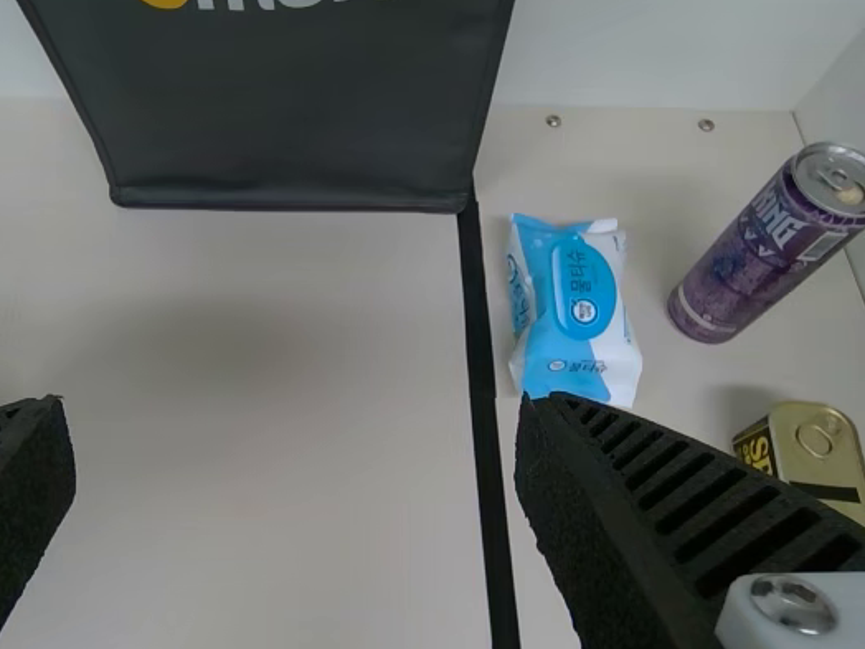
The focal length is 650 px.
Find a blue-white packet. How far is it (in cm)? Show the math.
Location: (576, 347)
Opposite edges: (512, 313), (624, 309)
Size in pixels = sqrt((624 - 512)^2 + (313 - 309)^2) = 112 px
Actual size: about 7.9 cm
Depth = focal length * actual size / size in pixels = 650 * 7.9 / 112 = 45.8 cm
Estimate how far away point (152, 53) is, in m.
0.405
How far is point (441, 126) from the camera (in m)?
0.469
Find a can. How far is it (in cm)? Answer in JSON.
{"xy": [811, 207], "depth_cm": 36.3}
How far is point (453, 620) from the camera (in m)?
0.407
